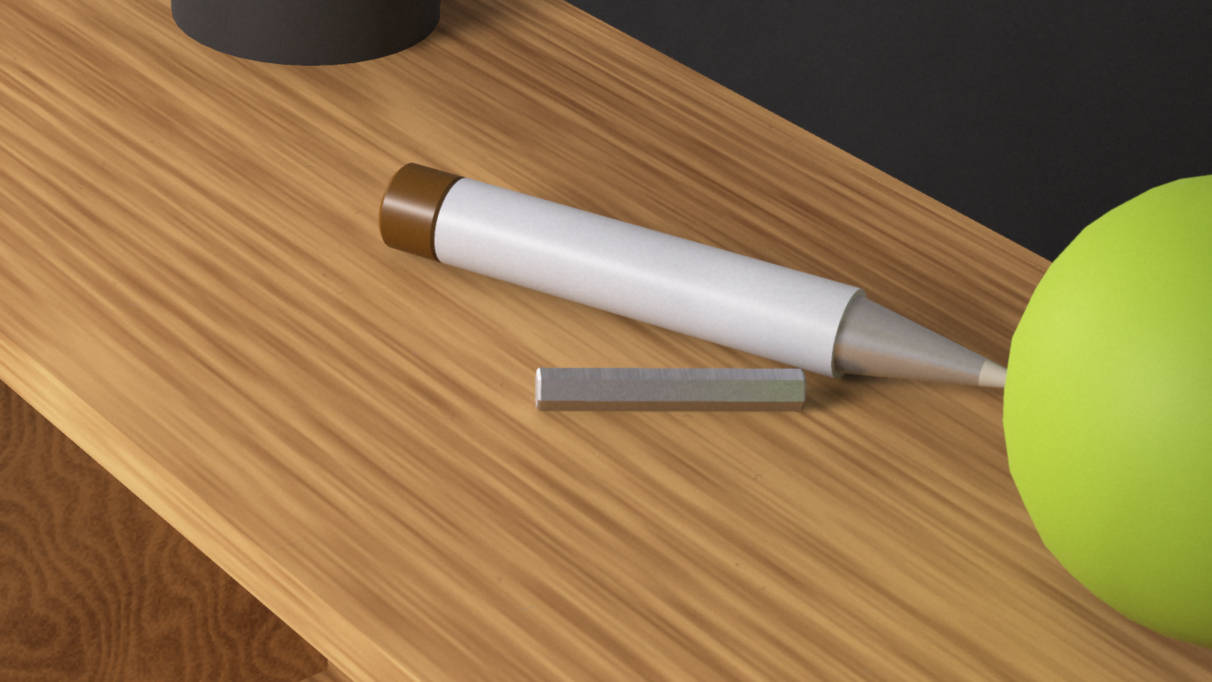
Need the farther of pixel x=116, y=110 and pixel x=218, y=372 from the camera.

pixel x=116, y=110

From where this photo was taken, how far away is pixel x=152, y=12, in mm?

605

Between pixel x=614, y=211 and pixel x=1019, y=620, which is nearer the lens?

pixel x=1019, y=620

Determine whether the marker at pixel x=667, y=281 is positioned at a distance of less than 320 millimetres from the camera. Yes or no?

no

Camera distance of pixel x=297, y=189, in mm?

536

